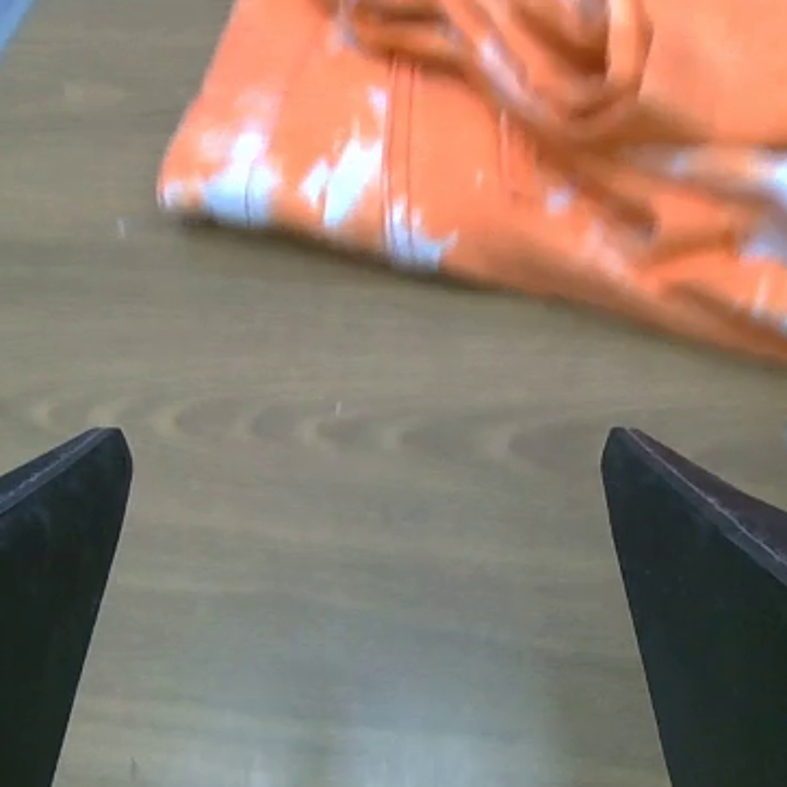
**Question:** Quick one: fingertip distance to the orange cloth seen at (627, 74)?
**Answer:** 17.7 centimeters

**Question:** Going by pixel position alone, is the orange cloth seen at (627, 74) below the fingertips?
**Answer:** no

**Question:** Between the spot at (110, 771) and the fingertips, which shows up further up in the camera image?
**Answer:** the fingertips

